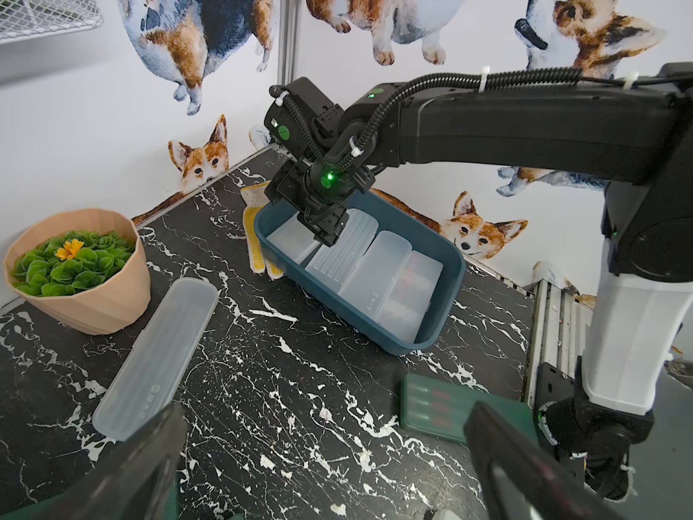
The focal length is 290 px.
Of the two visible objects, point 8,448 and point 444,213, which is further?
point 444,213

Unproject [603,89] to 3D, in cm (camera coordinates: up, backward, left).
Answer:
(11.1, -20.9, -17.7)

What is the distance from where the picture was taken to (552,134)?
218 mm

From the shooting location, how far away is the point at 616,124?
20.0 centimetres

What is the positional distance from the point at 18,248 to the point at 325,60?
617mm

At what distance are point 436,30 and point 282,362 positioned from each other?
58.4cm

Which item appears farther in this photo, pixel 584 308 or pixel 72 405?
pixel 584 308

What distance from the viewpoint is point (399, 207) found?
0.76 m

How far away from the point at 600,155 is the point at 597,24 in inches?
13.71

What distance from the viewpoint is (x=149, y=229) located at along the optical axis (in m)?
0.52

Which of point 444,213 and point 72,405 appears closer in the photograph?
point 72,405

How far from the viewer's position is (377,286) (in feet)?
1.70

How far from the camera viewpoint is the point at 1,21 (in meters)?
0.20

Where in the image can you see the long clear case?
(157, 356)

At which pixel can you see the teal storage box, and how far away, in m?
(340,300), 0.445 m

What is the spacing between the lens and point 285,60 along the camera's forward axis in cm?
65.6

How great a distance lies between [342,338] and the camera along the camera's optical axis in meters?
0.48

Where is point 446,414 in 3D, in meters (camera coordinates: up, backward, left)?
(-0.205, -0.426, -0.141)

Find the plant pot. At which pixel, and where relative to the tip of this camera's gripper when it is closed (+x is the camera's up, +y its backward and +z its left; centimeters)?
[102,310], offset (-1.0, -24.8, 29.9)

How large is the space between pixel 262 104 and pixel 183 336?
53.8 centimetres
